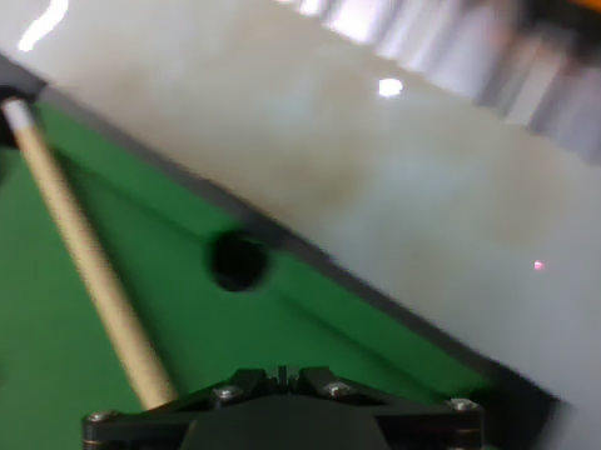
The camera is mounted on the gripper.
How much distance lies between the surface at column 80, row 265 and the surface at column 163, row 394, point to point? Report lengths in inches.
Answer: 3.2 inches
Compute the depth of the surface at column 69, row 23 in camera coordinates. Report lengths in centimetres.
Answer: 38.3 centimetres
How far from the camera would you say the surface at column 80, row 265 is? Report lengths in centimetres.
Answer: 30.3 centimetres
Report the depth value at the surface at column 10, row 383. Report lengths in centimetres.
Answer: 30.6 centimetres
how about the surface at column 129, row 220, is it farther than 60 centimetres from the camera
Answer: no
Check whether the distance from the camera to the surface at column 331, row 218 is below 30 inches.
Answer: yes
